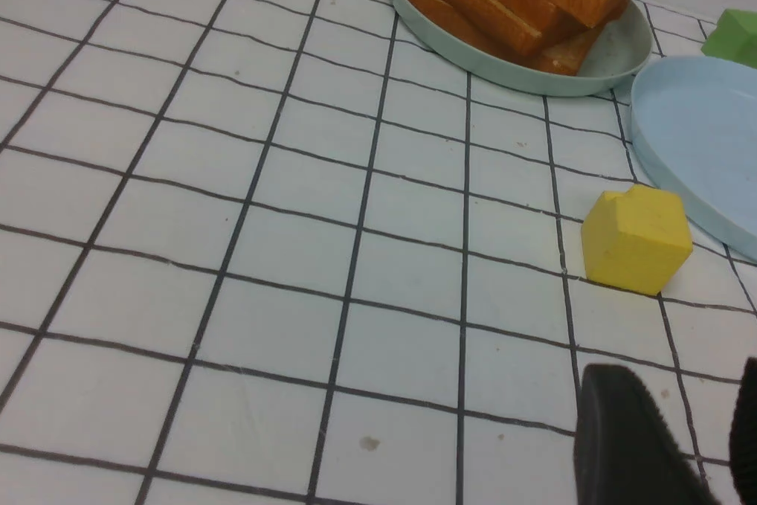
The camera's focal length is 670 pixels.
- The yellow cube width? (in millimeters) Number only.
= 51
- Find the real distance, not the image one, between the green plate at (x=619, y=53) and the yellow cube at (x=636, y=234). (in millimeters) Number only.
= 216
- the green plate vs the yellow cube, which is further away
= green plate
